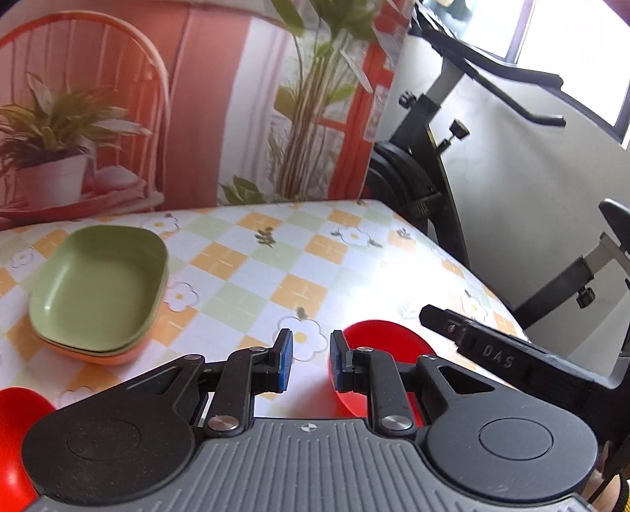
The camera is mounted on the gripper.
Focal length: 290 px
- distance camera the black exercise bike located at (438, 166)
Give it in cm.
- 69.9 cm, roughly.
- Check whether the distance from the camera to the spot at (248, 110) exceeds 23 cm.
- yes
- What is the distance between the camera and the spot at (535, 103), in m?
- Roughly 0.603 m.
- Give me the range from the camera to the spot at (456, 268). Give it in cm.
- Around 51.8 cm.
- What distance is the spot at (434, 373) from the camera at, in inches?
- Looks like 3.2 in.
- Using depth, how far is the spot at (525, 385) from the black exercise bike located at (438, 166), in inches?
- ~28.0 in
